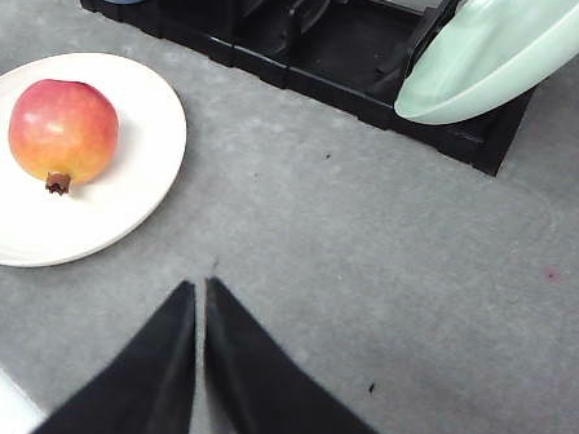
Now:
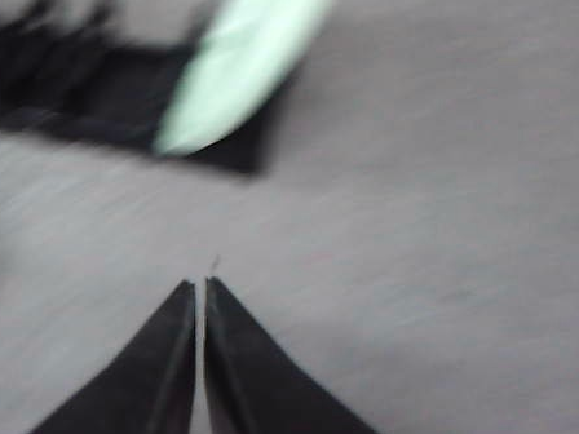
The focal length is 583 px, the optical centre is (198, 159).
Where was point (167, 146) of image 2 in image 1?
[397, 114]
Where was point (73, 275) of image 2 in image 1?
[272, 217]
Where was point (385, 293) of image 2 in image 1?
out of view
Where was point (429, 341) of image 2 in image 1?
out of view
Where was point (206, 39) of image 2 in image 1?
[456, 6]
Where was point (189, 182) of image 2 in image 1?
[407, 154]
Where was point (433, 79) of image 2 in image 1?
out of view
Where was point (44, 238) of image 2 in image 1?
[249, 174]
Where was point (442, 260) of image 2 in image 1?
out of view
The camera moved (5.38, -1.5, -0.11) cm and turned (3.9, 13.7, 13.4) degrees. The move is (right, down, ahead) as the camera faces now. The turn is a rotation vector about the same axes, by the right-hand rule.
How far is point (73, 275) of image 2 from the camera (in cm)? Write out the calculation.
In image 1: (272, 217)
Lens distortion: small
Corrected for the turn = (272, 217) rotated by (-3.9, -13.7, -13.4) degrees = (149, 254)
Disparity in x = 149 - 73 = 76 px
Pixels from centre = 149 - 198 = -49 px
Depth = (focal length * move right - pixels from centre * move ahead) / disparity = (583 * 5.38 - (-49) * (-0.11)) / 76 = (3136.54 - 5.39) / 76 = 3131.15 / 76 = 41.2 cm
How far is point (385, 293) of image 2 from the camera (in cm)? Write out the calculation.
In image 1: out of view, so can't triangulate
Estimated depth ≈ 38.6 cm
